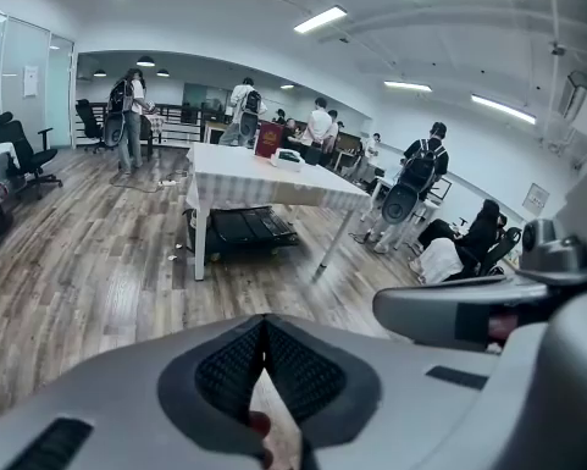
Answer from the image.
Input: What's the depth of point 314,116 in this frame in m?
Output: Roughly 2.95 meters.
Input: If I drew a straight line from the table at 241,176 to point 228,233, how long would it be in m?
Output: Roughly 0.63 meters.
Input: Less than 2 meters from the camera: is that where the table at 241,176 is? True or false?
Output: True.
Input: Between point 186,176 and point 320,64, how much farther out is the latter in m?
Output: Roughly 1.31 meters.
